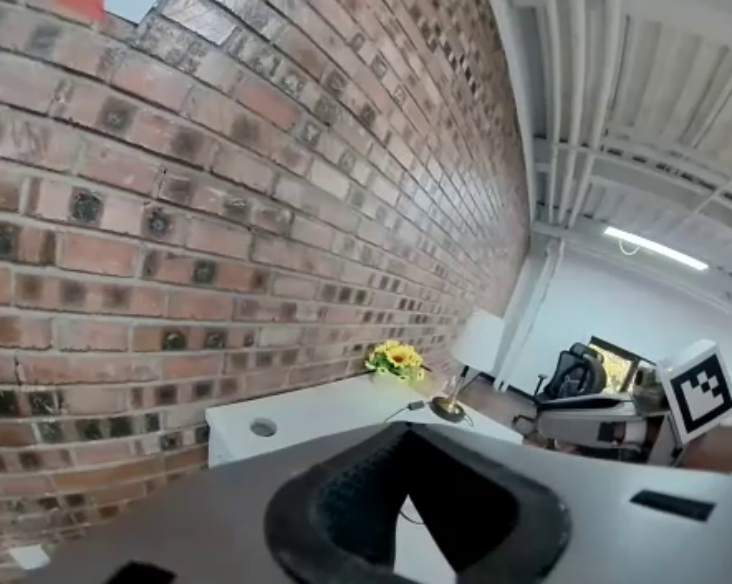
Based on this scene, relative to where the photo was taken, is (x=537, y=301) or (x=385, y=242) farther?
(x=537, y=301)

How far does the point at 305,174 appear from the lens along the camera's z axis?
471mm

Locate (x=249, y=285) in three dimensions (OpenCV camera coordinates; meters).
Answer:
(-0.225, -0.014, 0.470)

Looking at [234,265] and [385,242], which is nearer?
[234,265]

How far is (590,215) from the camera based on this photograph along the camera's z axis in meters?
2.593

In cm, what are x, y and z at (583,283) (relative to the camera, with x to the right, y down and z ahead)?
(315.2, -15.8, 283.1)

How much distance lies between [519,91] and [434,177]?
1.031 metres

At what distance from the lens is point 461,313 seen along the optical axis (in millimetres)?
1597

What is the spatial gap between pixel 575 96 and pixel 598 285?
3.027m

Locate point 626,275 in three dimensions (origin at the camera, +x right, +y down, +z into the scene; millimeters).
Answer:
(3778, -299, 2498)

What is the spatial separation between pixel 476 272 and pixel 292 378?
1.332 m

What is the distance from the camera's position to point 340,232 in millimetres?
594

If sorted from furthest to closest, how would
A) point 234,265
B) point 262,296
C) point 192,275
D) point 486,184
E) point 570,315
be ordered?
point 570,315, point 486,184, point 262,296, point 234,265, point 192,275

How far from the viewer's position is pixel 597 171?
152.3 cm

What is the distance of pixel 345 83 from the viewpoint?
439 mm

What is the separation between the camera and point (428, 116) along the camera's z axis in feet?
2.145

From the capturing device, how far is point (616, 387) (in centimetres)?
244.0

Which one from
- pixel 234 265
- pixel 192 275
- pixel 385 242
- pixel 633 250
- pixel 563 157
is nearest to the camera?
pixel 192 275

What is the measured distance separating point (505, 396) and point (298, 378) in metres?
3.595

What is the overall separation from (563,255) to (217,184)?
162.73 inches

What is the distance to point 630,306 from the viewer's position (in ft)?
8.005

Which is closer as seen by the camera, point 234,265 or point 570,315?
point 234,265

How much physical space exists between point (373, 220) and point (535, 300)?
3440 mm
